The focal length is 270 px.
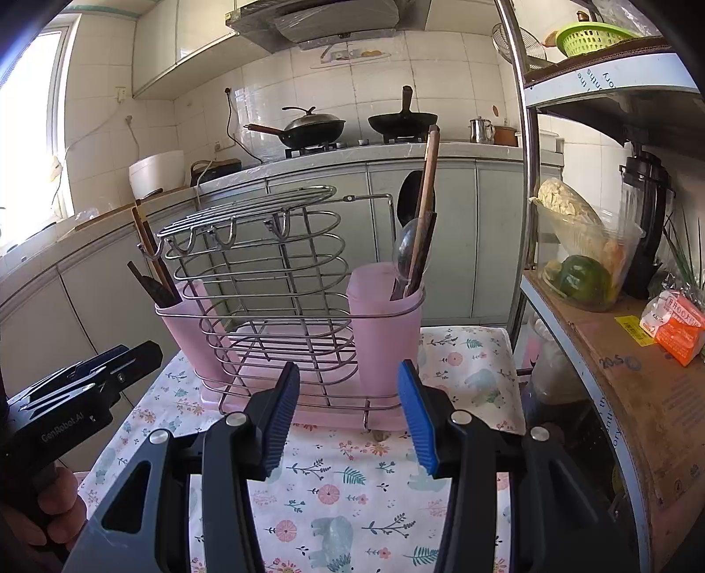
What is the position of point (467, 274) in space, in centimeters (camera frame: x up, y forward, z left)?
(10.2, 101.4, -46.7)

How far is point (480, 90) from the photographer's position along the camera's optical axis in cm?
102.0

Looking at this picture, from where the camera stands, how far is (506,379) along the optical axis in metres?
0.280

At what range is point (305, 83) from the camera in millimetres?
1155

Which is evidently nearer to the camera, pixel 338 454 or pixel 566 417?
pixel 338 454

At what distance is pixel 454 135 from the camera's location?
1194 mm

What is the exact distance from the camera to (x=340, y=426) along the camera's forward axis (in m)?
0.279

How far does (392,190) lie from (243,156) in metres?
1.077

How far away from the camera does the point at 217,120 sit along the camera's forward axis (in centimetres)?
130.1

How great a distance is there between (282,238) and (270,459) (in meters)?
0.142

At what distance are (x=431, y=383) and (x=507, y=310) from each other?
96.0 centimetres

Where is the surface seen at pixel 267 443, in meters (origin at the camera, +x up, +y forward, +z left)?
(-0.043, 0.071, 0.025)

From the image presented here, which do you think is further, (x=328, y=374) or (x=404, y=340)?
(x=328, y=374)

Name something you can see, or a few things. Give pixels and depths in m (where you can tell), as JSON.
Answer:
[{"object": "metal shelf", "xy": [617, 353]}, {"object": "wire utensil rack", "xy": [265, 282]}, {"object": "orange packet", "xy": [679, 326]}, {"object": "floral cloth", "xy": [353, 494], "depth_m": 0.206}]

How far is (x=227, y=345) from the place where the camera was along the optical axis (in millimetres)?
290

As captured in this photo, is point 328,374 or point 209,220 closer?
point 209,220

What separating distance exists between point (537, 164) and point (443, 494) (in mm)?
557

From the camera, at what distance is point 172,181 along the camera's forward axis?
101.9 centimetres
